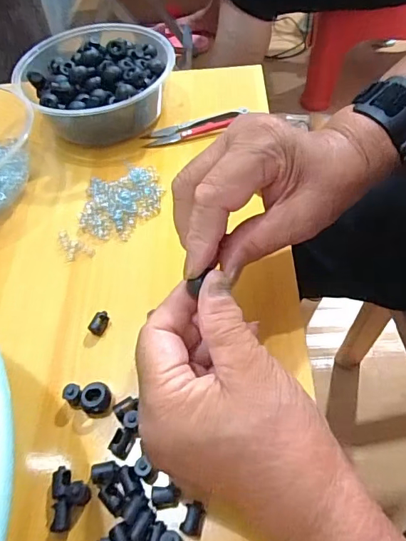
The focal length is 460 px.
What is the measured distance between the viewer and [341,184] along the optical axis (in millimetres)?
252

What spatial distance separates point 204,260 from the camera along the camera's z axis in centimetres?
24.2

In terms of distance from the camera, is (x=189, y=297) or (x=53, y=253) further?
(x=53, y=253)

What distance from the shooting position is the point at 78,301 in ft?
1.140

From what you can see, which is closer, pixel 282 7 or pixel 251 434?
pixel 251 434

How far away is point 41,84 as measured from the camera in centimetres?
41.7

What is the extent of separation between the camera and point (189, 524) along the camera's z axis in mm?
254

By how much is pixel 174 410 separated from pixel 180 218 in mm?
96

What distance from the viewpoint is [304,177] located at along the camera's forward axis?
0.785ft

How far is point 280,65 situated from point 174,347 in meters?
1.287

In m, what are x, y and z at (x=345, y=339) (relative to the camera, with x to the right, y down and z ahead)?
(0.245, 0.113, 0.797)

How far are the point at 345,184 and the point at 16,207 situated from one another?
0.276 m

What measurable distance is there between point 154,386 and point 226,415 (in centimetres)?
3.6

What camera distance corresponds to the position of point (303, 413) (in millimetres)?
210

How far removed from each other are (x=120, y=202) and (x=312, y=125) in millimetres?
578

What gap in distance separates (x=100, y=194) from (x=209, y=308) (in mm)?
185

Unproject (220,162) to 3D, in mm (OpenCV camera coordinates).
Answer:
(9, -57, 235)

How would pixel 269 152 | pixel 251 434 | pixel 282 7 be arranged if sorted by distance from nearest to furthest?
pixel 251 434 → pixel 269 152 → pixel 282 7

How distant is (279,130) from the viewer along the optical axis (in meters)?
0.229

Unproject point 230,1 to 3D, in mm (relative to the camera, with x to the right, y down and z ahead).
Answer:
(53, -529, 836)

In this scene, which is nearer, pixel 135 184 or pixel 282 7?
pixel 135 184

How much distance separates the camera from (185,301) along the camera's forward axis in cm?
25.2

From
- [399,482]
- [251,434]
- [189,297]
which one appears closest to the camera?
[251,434]
